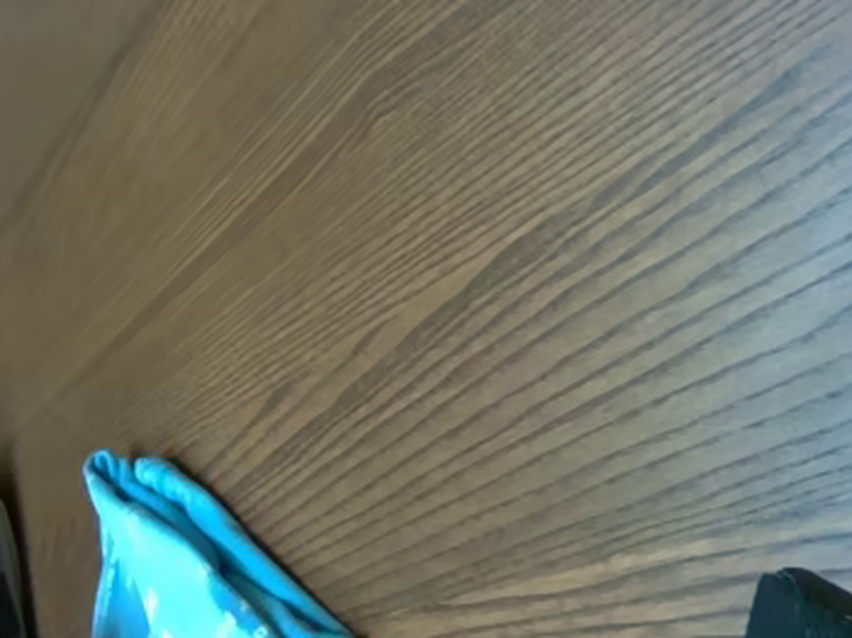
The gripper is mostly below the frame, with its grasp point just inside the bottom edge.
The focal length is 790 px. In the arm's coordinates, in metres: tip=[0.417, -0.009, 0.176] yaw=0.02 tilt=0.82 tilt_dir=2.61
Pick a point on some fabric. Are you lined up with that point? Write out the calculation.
Fabric: at (217, 636)
Spot straight below the gripper: (811, 424)
Offset right in the picture: about -0.262 m
Offset up in the picture: about -0.136 m
Picture right, in the arm's axes = (cos(yaw), sin(yaw)) = (cos(0.02), sin(0.02)) = (1.000, 0.020)
Picture up, in the arm's axes = (-sin(yaw), cos(yaw)) = (-0.020, 1.000)
Move = offset right * picture right + offset up * picture up = -0.262 * (1.000, 0.020) + (-0.136) * (-0.020, 1.000) = (-0.259, -0.141) m
New position = tip + move = (0.417, -0.009) + (-0.259, -0.141) = (0.158, -0.150) m
Length of the move = sqrt((-0.259)^2 + (-0.141)^2) = 0.295 m
Lined up (within 0.02 m)? 0.295 >= 0.02, so no
